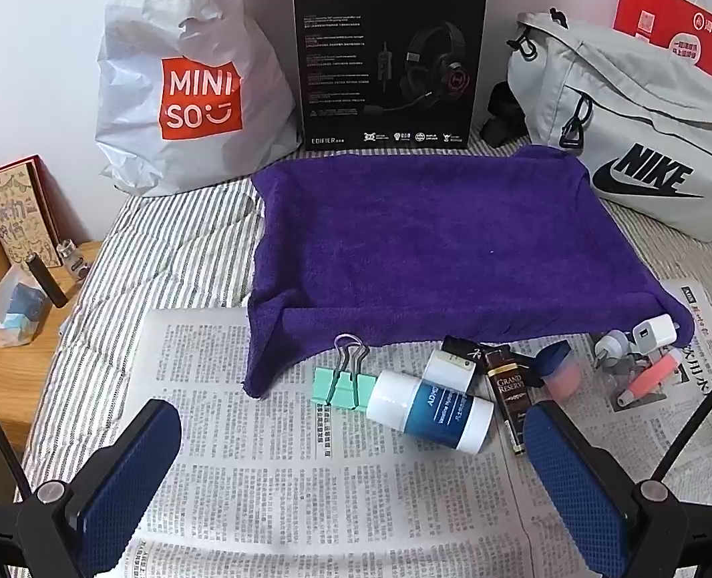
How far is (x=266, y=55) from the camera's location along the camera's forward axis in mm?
362

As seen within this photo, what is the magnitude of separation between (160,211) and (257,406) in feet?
0.916

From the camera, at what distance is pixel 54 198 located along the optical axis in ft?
1.988

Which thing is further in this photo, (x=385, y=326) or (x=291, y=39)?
(x=291, y=39)

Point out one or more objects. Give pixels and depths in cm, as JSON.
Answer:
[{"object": "blue-white bottle", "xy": [431, 412], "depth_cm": 23.4}]

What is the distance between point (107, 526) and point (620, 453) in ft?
0.990

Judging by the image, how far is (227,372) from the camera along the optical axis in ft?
0.948

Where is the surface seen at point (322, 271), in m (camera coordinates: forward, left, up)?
(0.350, 0.028, 0.014)

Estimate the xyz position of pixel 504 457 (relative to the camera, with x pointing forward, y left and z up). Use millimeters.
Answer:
(241, -98, -111)

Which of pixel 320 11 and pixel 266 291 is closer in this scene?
pixel 266 291

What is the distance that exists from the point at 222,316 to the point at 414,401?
0.173 metres

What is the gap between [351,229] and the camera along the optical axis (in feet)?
1.265

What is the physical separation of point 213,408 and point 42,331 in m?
0.482

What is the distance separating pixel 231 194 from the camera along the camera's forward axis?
443 mm

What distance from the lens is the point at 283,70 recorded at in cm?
43.6

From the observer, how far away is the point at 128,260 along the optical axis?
37.6 centimetres

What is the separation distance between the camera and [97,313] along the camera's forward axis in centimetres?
33.0
